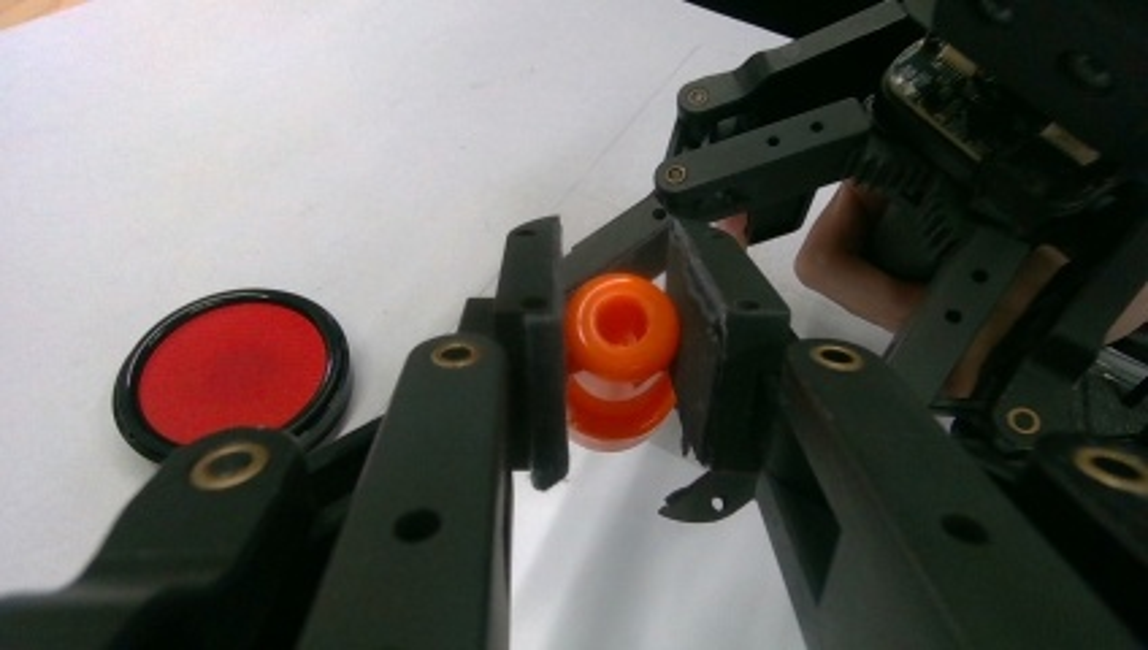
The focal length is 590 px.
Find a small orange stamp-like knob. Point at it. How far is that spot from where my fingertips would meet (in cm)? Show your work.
Where the fingertips would meet: at (600, 299), depth: about 10.8 cm
Small orange stamp-like knob: at (624, 329), depth: about 10.7 cm
Forward = object depth - fingertip depth = 10.7 - 10.8 = -0.1 cm
Right of the fingertips: about 0.4 cm
Down from the fingertips: about 0.5 cm
Distance = sqrt(forward^2 + right^2 + down^2) = sqrt((-0.1)^2 + 0.4^2 + 0.5^2) = 0.6 cm
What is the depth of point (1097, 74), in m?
0.105
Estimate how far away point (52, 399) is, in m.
0.186
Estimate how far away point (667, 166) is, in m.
0.138
